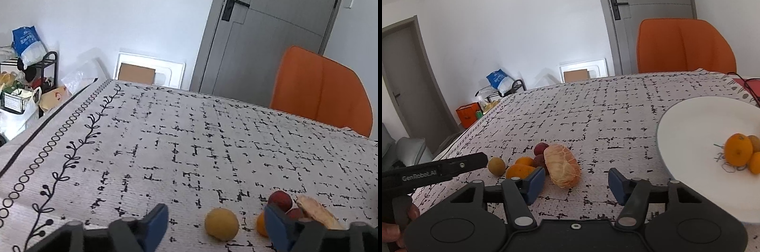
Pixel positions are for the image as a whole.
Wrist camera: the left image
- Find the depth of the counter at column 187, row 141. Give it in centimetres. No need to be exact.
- Roughly 31 cm
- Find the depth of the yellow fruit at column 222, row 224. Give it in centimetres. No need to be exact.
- Roughly 19 cm
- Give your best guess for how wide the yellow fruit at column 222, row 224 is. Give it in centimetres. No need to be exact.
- Roughly 3 cm
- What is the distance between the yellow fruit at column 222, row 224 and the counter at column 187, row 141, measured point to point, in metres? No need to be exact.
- Roughly 0.15 m
